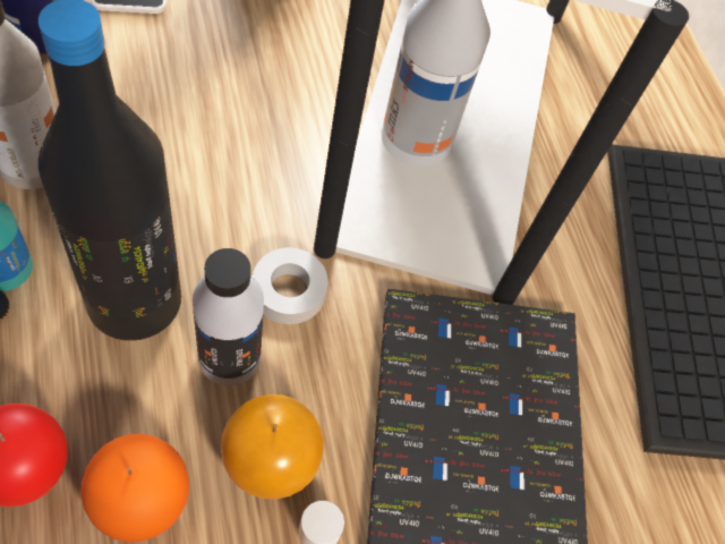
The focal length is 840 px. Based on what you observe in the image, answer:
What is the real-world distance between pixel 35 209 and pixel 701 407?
574mm

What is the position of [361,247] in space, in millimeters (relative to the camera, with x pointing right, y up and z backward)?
(-1, 21, -719)

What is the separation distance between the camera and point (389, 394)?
649mm

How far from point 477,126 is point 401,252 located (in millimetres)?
165

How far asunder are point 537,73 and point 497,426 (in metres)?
0.383

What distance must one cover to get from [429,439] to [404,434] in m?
0.019

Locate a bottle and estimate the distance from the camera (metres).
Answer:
(5, 90), 0.610 metres

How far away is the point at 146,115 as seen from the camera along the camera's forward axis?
0.770 meters

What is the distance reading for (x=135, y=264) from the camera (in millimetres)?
564

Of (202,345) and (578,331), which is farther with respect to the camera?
(578,331)

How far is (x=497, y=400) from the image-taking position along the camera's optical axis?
65.8 cm

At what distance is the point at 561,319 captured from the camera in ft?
2.304

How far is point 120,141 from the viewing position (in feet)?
1.579

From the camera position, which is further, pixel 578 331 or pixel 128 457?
pixel 578 331

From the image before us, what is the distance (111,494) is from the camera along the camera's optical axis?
53.8 centimetres

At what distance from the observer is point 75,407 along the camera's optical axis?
2.058 feet

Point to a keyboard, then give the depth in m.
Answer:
(700, 311), 0.722 m

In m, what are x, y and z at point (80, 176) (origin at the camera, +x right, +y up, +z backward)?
(-0.164, 0.056, -0.485)
